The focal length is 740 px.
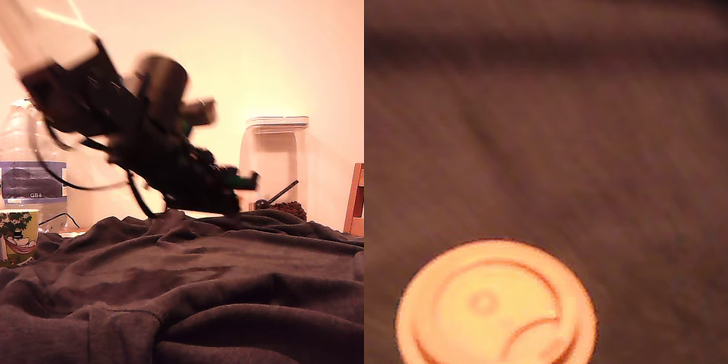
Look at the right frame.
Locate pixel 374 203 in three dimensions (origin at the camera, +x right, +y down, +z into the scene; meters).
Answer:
(-0.059, 0.007, 0.252)

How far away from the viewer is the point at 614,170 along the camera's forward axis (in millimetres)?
265

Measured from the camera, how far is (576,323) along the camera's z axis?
0.110 m

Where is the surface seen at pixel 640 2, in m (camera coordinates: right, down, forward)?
(0.040, -0.077, 0.328)

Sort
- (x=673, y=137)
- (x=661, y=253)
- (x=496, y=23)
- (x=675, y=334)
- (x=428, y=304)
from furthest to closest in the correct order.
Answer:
(x=496, y=23), (x=673, y=137), (x=661, y=253), (x=675, y=334), (x=428, y=304)

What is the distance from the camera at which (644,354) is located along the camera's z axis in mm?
215

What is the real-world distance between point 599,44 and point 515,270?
0.203 meters

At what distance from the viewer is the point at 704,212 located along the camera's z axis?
25.3 centimetres

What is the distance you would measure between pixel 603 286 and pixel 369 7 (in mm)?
168

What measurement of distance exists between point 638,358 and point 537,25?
0.150 m

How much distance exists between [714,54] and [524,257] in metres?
0.207

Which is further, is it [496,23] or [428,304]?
[496,23]

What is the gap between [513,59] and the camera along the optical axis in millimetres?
303

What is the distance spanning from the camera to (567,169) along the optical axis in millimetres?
265

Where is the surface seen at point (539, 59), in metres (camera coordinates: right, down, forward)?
(-0.003, -0.049, 0.303)

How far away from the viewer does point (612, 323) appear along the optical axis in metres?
0.222

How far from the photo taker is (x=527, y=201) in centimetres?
25.4

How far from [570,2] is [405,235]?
0.458 ft

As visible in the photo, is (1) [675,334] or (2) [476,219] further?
(2) [476,219]

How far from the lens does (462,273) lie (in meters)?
0.115

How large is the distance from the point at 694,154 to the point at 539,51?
0.077 metres

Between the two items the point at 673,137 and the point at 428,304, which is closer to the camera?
the point at 428,304

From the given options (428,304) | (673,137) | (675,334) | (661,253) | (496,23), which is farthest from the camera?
(496,23)
